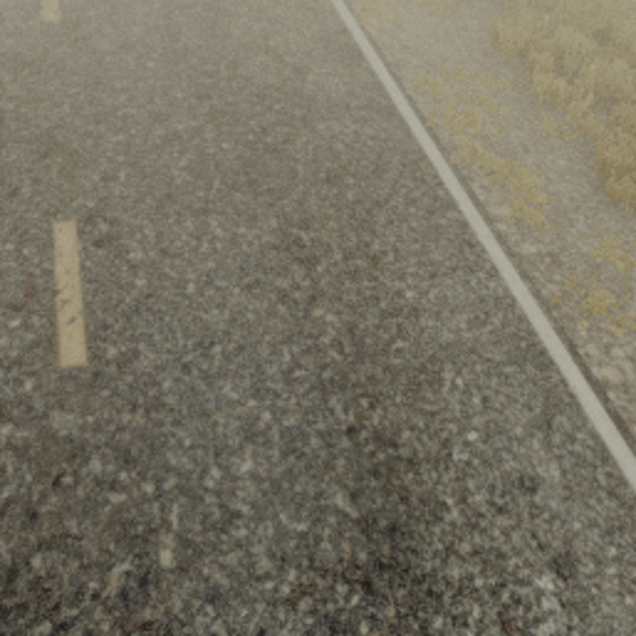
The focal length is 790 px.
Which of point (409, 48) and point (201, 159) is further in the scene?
point (409, 48)

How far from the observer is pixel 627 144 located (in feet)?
28.9

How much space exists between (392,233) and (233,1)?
180 inches

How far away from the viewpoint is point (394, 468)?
5.56 meters

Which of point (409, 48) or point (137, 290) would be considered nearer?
point (137, 290)

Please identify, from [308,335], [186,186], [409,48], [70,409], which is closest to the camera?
[70,409]

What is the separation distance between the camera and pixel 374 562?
513cm

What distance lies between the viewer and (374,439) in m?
5.69

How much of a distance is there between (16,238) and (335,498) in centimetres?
334

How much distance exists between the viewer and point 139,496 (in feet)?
17.3

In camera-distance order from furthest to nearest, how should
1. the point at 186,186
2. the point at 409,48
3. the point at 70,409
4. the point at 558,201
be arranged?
the point at 409,48
the point at 558,201
the point at 186,186
the point at 70,409

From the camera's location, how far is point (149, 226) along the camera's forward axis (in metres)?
6.83

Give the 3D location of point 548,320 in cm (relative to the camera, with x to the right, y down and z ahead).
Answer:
(196, -1, 669)

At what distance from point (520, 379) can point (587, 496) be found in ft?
3.22

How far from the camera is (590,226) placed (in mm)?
7766

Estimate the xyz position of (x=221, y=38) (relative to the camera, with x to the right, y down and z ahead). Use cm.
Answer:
(-114, -334, 905)

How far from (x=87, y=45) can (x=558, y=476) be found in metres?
6.57

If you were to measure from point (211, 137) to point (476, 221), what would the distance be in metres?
2.72

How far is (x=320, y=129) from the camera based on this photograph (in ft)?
26.4

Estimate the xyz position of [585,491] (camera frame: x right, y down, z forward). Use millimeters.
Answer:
(1851, 1134, 5628)

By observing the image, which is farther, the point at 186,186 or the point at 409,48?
the point at 409,48

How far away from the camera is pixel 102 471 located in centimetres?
536

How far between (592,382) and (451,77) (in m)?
4.67
